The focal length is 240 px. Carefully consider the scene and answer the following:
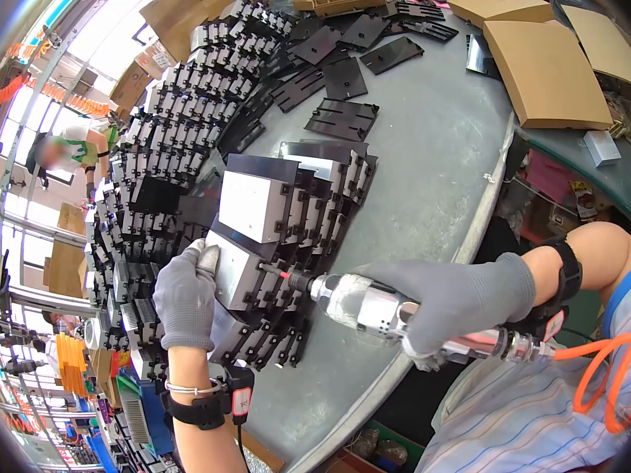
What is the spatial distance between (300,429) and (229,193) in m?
0.40

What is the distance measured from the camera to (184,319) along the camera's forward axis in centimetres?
18.6

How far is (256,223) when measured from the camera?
0.24 meters

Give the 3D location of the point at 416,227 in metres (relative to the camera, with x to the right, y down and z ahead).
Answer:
(0.143, -0.013, 0.320)

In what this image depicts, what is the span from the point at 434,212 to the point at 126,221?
66.9cm

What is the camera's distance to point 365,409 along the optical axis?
0.962ft

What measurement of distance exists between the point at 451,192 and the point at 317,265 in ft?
0.73

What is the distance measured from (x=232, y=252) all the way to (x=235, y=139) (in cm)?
39.4

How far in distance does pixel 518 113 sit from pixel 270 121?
20.55 inches

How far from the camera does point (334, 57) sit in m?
0.46

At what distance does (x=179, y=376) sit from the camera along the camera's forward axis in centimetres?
16.4

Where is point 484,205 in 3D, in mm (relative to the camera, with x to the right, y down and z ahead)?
(245, -44, 287)

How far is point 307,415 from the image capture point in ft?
1.06

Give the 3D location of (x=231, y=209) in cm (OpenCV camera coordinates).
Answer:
(-9.4, -3.0, 25.8)

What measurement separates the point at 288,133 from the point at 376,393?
50.8 cm

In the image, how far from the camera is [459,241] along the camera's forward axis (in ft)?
0.97

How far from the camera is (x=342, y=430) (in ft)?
0.98

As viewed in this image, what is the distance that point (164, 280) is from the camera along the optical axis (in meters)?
0.20
